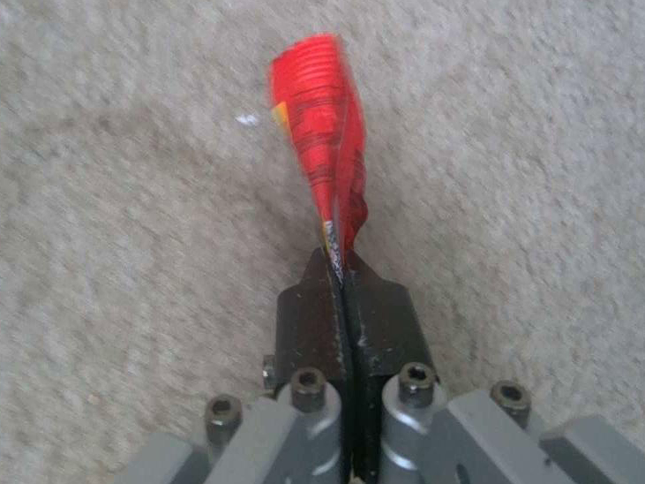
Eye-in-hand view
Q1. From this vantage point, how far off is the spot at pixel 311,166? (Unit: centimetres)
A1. Approx. 13.3cm

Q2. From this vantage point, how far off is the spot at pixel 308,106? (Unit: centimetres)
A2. Approx. 13.4cm

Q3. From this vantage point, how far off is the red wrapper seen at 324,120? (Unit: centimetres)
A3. Approx. 13.3cm

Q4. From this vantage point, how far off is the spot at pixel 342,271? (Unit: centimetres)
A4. Approx. 13.1cm

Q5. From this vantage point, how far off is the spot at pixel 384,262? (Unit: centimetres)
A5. Approx. 17.4cm

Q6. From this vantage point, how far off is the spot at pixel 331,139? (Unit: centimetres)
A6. Approx. 13.3cm

